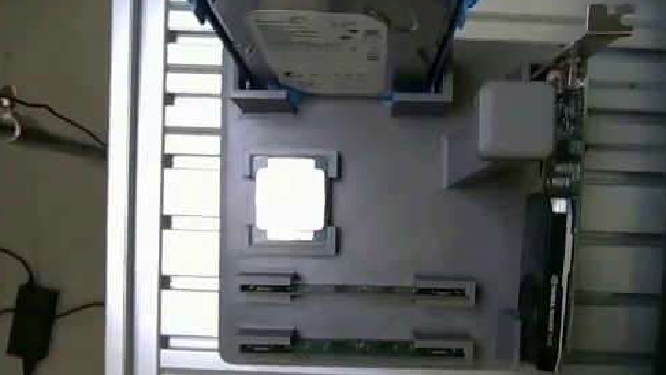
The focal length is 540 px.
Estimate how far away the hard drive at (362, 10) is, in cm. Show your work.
True size ≈ 10.8 cm
Opposite edges: (196, 7), (463, 13)
Size in pixels = sqrt((463 - 196)^2 + (13 - 7)^2) = 267 px
Depth = focal length * true size / size in pixels = 540 * 10.8 / 267 = 21.8 cm
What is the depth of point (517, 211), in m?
0.337
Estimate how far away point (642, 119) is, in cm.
34.4
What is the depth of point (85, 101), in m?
1.210
